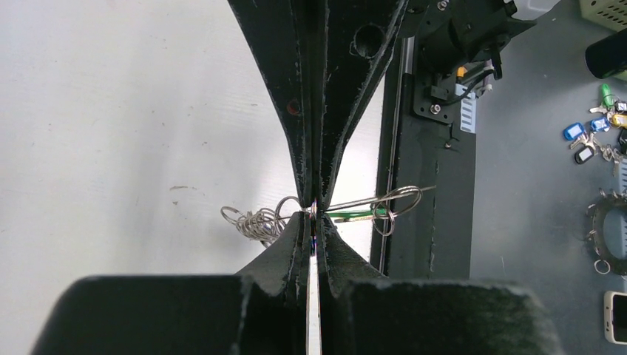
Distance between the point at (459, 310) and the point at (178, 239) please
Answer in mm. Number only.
346
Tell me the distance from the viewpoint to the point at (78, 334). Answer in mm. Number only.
30
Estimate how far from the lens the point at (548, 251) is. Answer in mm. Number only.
500
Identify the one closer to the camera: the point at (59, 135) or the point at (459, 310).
point at (459, 310)
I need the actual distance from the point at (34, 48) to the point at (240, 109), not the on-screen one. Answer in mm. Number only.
208
